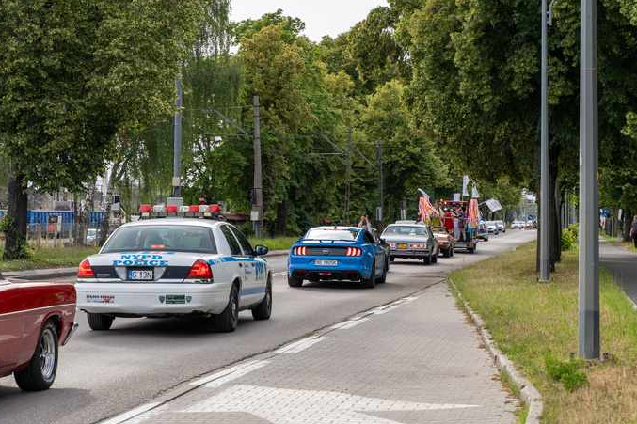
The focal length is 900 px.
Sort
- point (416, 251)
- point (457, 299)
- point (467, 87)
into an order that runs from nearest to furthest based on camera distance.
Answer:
point (457, 299)
point (467, 87)
point (416, 251)

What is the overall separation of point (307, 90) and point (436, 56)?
122ft

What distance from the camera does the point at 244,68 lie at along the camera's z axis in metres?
47.6

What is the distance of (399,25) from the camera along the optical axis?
1112 inches

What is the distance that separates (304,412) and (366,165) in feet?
200

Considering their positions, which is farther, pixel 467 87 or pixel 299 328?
pixel 467 87

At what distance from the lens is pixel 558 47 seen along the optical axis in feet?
72.3

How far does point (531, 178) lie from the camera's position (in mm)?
30917

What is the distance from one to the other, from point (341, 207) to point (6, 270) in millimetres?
46025

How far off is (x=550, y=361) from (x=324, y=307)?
8.91 meters

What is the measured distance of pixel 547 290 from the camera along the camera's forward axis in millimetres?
17895

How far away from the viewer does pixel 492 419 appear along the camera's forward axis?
22.7 ft

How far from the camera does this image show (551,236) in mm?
25526

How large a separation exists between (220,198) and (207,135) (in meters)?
7.90

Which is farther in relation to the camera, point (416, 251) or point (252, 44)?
point (252, 44)

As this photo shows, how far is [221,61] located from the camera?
45966 millimetres

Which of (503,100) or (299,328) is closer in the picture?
(299,328)

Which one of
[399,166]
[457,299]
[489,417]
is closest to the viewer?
[489,417]

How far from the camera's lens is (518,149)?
84.8 ft

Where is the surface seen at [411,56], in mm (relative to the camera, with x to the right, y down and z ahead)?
(2963, -4940, 28476)

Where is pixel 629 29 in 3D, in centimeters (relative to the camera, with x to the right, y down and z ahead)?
(769, -452, 2199)

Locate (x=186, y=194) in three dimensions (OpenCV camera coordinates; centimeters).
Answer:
(-793, -108, 5444)

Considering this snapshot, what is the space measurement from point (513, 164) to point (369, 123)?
130 feet
